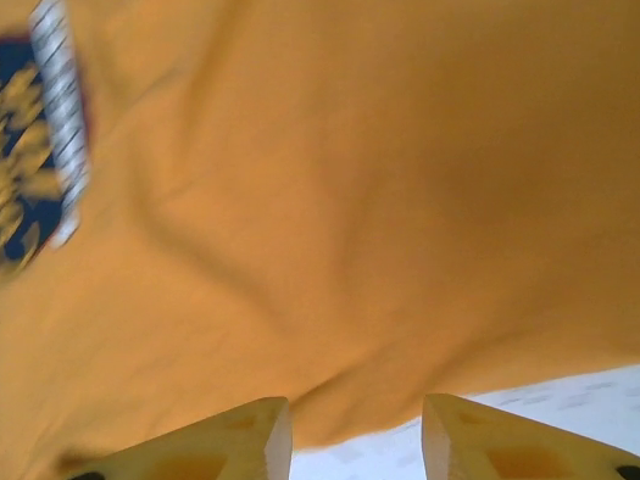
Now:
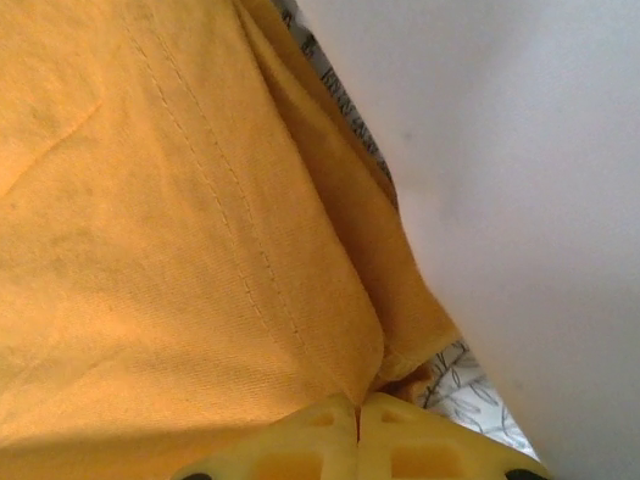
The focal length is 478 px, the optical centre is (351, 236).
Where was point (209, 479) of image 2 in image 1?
on the gripper
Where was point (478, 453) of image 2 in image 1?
on the gripper
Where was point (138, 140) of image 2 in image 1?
out of view
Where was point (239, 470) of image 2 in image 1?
on the gripper
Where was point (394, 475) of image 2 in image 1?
on the gripper
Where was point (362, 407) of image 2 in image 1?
on the gripper
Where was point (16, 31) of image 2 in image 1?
out of view
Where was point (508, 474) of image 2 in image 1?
on the gripper
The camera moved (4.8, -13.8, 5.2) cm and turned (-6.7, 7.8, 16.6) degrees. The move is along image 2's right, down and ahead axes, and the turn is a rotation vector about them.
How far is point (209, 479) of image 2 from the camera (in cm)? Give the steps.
In image 1: it moves with the camera, so can't triangulate
Estimated depth ~ 6.2 cm
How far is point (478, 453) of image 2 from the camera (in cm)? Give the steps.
In image 1: it moves with the camera, so can't triangulate
Estimated depth ~ 6.7 cm
